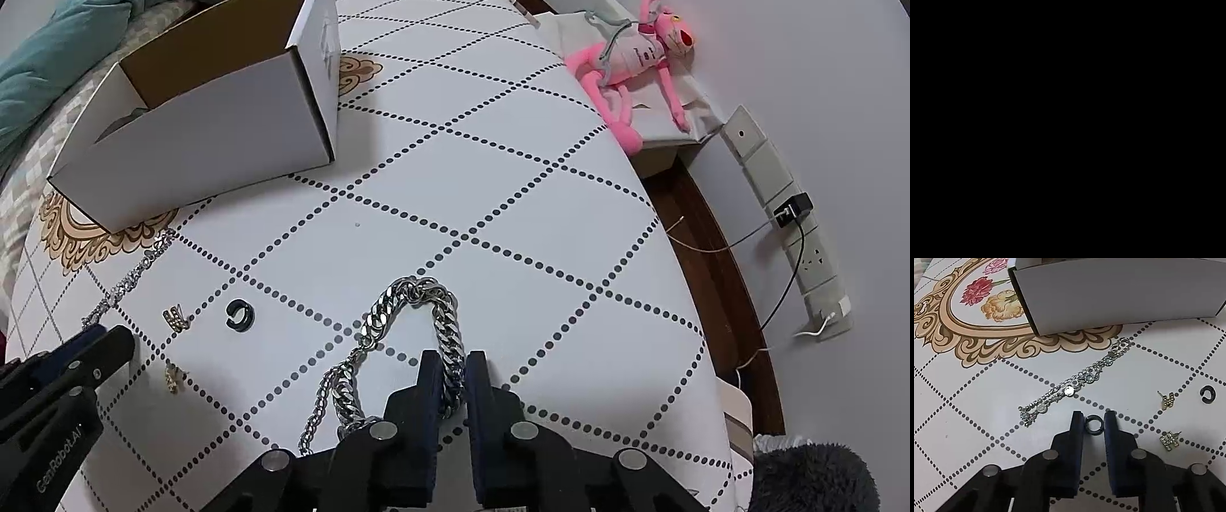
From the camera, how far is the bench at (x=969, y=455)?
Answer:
13.2 cm
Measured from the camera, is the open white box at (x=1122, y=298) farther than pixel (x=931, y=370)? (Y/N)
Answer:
N
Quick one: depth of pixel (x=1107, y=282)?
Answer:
11.0 cm
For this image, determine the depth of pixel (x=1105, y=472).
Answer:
11.9 cm
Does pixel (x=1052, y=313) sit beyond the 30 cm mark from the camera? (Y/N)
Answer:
N
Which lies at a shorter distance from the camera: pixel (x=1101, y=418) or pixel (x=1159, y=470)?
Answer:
Pixel (x=1159, y=470)
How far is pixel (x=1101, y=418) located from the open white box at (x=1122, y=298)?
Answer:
8.5 cm
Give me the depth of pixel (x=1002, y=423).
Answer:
13.9 cm
